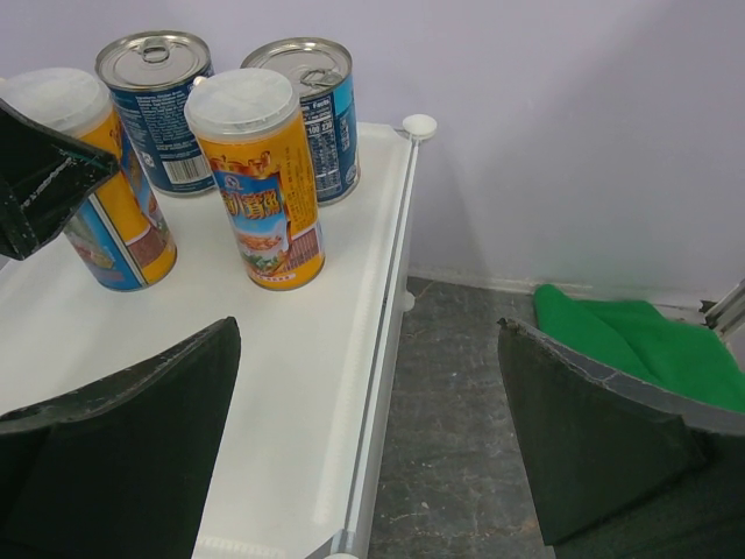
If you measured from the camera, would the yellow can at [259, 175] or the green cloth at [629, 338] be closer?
The closer one is the yellow can.
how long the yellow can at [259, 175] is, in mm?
153 millimetres or so.
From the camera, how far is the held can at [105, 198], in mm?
286 millimetres.
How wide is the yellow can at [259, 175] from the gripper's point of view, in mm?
Approximately 59 millimetres.
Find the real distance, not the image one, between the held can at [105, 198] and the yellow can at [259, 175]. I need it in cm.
Estimated: 10.5 centimetres.
